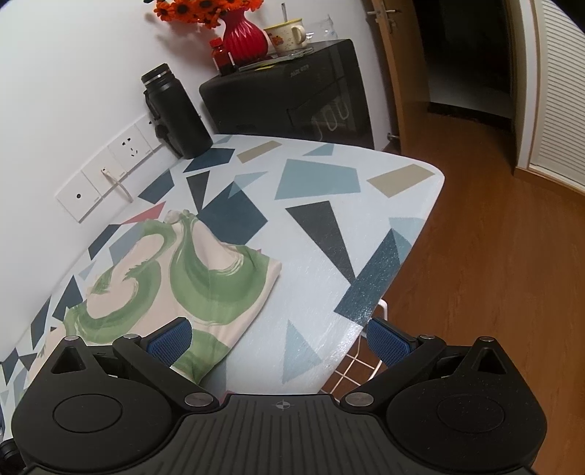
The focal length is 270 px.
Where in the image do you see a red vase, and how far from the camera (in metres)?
(242, 38), 0.506 metres

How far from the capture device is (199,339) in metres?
0.26

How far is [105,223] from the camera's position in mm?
576

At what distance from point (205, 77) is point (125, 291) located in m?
0.59

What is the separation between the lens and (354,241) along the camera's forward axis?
29.9 centimetres

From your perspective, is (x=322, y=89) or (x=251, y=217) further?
(x=322, y=89)

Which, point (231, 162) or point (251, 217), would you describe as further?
point (231, 162)

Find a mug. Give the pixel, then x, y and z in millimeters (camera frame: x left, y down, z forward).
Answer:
[287,35], at (-15, -509, 485)

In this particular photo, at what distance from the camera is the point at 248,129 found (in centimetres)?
59.9

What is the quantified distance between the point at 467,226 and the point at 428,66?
1694mm

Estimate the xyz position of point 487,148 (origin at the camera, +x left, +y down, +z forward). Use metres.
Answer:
(-1.417, -0.733, 1.376)

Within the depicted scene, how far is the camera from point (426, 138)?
162.5 centimetres

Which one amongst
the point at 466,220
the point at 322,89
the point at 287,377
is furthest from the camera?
the point at 466,220

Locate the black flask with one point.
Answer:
(175,113)

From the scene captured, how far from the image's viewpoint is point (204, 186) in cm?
49.9

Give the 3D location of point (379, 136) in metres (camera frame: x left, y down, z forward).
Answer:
(-0.578, -0.693, 1.430)

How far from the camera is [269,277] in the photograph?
10.79 inches

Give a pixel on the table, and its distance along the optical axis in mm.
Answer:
(322,234), 322 mm

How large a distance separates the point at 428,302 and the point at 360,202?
2.684 feet

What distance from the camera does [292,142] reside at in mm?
496

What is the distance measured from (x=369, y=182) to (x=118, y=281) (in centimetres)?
40.2
